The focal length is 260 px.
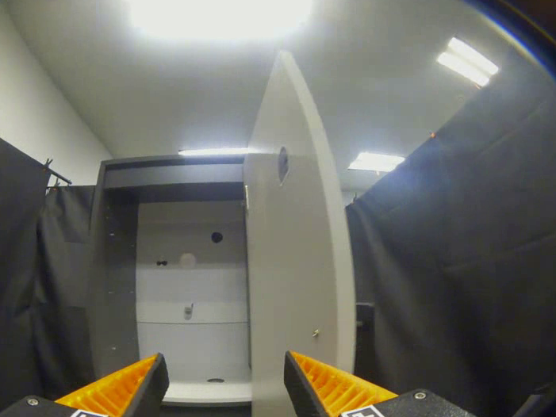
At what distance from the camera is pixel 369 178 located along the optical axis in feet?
12.97

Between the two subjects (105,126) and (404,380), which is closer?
(404,380)

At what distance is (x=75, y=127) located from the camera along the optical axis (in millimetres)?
1917

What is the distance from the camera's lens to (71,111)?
1.83 m

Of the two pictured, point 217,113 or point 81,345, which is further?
point 217,113

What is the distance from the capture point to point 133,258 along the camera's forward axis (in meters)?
0.68

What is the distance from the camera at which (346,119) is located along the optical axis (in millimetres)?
2634

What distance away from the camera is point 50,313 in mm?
716

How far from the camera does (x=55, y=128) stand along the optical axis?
156.5 centimetres

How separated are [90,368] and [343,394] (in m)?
1.17

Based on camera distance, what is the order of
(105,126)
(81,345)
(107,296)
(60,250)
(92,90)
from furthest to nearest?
1. (105,126)
2. (92,90)
3. (60,250)
4. (81,345)
5. (107,296)

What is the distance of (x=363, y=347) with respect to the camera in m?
1.09

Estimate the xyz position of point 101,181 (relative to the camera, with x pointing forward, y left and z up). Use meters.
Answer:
(0.515, 0.412, 0.092)

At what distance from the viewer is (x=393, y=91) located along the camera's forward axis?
213.6 centimetres

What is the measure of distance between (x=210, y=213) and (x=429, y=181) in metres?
0.93

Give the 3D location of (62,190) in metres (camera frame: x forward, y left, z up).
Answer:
(1.136, 1.232, 0.181)

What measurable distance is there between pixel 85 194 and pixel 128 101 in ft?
4.83

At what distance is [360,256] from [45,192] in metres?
1.90

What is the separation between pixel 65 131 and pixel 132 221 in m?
2.02

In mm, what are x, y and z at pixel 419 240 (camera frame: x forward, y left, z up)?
(1028, -634, -133)

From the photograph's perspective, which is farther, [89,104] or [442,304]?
[89,104]

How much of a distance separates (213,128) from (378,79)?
1.83 m

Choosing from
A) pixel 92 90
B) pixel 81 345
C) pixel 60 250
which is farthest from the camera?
pixel 92 90
